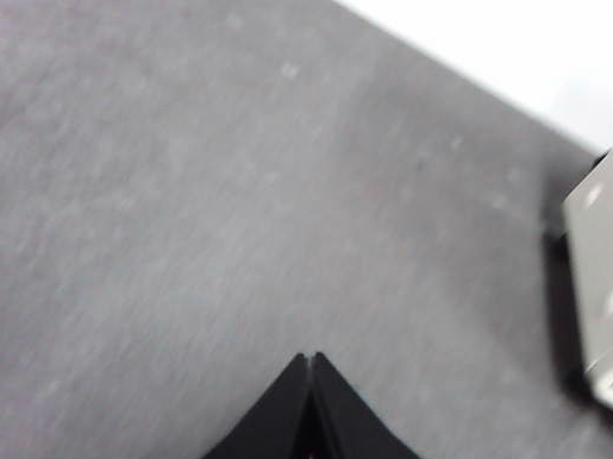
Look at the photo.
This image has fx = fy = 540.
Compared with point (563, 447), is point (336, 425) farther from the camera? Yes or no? no
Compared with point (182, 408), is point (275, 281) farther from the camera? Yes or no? yes
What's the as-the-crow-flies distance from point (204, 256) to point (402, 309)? around 123 mm
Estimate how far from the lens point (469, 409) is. around 290 mm
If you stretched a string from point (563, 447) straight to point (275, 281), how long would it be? around 185 mm
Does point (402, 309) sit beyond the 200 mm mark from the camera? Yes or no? yes
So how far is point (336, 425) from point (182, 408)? around 156 mm
